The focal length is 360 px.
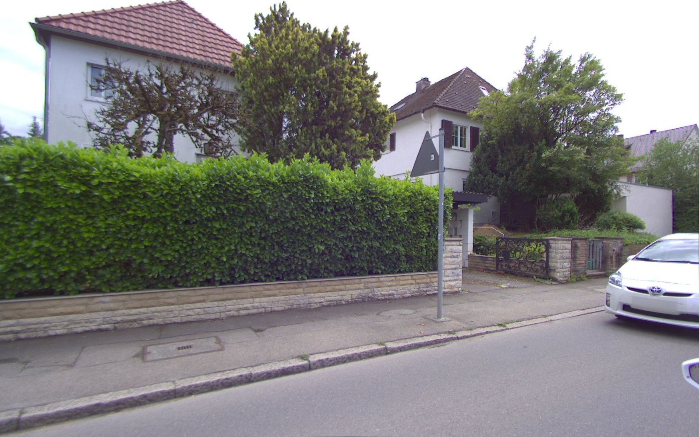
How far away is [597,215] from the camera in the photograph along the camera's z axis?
14.1 m

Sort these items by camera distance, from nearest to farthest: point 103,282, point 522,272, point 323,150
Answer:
point 103,282, point 323,150, point 522,272

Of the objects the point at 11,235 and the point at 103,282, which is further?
the point at 103,282

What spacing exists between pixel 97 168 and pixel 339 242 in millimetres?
3595

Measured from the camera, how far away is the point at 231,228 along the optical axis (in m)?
5.26

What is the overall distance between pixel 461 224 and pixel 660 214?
1688 centimetres

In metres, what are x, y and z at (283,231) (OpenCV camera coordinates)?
(-1.09, 0.16, 5.74)

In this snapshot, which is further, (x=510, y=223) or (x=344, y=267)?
(x=510, y=223)

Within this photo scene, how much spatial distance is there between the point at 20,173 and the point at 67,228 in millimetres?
745

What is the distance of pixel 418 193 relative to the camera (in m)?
7.06

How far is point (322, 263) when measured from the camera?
6.30 metres

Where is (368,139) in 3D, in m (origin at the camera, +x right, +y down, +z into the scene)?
(0.50, -2.43, 11.04)

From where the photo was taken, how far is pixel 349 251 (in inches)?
253

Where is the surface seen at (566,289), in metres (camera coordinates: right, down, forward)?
(5.04, 1.55, 8.42)

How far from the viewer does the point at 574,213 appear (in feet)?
46.4

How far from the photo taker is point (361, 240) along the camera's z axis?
647cm

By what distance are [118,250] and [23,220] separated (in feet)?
3.30

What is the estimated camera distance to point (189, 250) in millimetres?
5056

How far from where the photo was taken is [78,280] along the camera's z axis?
4.63m

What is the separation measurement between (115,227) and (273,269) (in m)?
2.25

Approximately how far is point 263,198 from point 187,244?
1.23 m

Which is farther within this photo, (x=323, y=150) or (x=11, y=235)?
(x=323, y=150)

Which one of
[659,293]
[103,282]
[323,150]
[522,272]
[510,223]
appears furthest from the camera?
[510,223]
